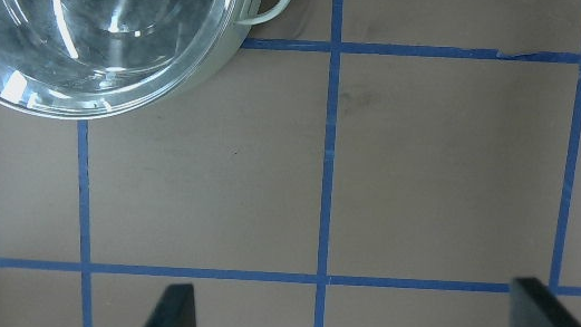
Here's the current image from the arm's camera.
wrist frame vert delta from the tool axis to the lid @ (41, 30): up 9.0cm
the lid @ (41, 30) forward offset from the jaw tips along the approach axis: 26.3cm
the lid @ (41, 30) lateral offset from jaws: left 22.9cm
